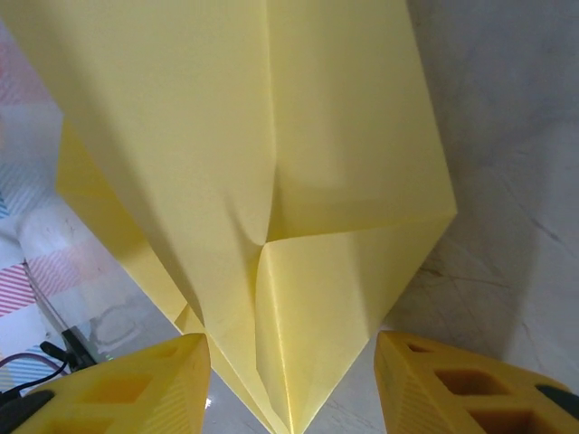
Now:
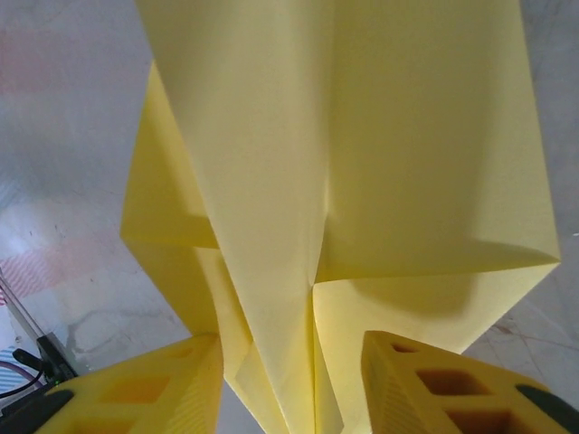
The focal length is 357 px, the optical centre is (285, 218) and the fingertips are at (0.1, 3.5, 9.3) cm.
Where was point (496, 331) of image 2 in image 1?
[428, 275]
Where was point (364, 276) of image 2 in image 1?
[308, 233]
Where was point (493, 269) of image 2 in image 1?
[409, 222]
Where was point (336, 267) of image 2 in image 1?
[286, 224]
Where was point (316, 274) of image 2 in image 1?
[267, 232]
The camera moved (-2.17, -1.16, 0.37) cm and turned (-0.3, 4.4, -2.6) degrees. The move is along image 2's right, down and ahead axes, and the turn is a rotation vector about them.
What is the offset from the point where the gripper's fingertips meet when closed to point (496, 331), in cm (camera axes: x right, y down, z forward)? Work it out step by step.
Same point in image 1: (428, 275)
Lens distortion: small
Corrected for the turn = (428, 275) rotated by (0.3, -4.4, 2.6) degrees = (394, 277)
Parallax in x = 394 − 496 = -102 px
Pixels from centre = 394 − 285 = 109 px
Depth = (focal length × move right − pixels from centre × move ahead) ÷ parallax = (357 × (-2.17) − 109 × 0.37) ÷ (-102) = (-774.69 − 40.33) ÷ (-102) = -815.02 ÷ (-102) = 8.0 cm
Right of the camera = (x − centre x) × depth ÷ focal length = (496 − 285) × 8.0 ÷ 357 = 4.7 cm
Down from the camera = (y − centre y) × depth ÷ focal length = (331 − 218) × 8.0 ÷ 357 = 2.5 cm
From the fingertips = (right, down, depth) − fingertips = (4.7, 2.5, 8.0) − (0.1, 3.5, 9.3) = (4.6, -1.0, -1.3) cm
Would closing now pinch that exact spot? maybe
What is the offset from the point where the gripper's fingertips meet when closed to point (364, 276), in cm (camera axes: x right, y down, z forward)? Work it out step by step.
Same point in image 1: (308, 233)
Lens distortion: small
Corrected for the turn = (308, 233) rotated by (0.3, -4.4, 2.6) degrees = (280, 232)
Parallax in x = 280 − 364 = -84 px
Pixels from centre = 280 − 285 = -5 px
Depth = (focal length × move right − pixels from centre × move ahead) ÷ parallax = (357 × (-2.17) − (-5) × 0.37) ÷ (-84) = (-774.69 − (-1.85)) ÷ (-84) = -772.84 ÷ (-84) = 9.2 cm
Right of the camera = (x − centre x) × depth ÷ focal length = (364 − 285) × 9.2 ÷ 357 = 2.0 cm
Down from the camera = (y − centre y) × depth ÷ focal length = (276 − 218) × 9.2 ÷ 357 = 1.5 cm
From the fingertips = (right, down, depth) − fingertips = (2.0, 1.5, 9.2) − (0.1, 3.5, 9.3) = (1.9, -2.0, -0.1) cm
Would closing now pinch that exact spot? no
